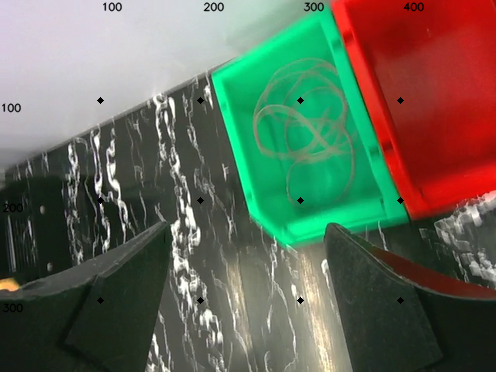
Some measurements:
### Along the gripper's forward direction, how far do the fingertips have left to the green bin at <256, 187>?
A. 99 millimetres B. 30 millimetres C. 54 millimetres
A

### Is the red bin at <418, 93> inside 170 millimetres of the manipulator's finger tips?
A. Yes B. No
B

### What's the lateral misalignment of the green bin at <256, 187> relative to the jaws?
7 millimetres right.

